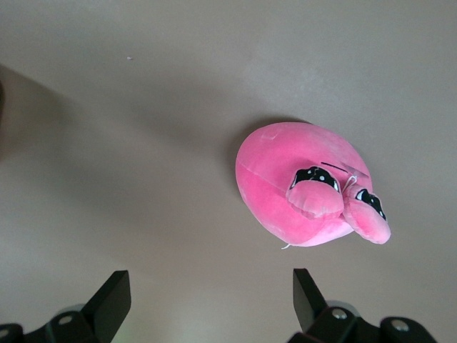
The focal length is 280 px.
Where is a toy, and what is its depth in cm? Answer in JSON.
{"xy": [303, 180], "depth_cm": 26.6}
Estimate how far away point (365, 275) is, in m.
0.499
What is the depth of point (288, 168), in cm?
30.5
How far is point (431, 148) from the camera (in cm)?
42.2
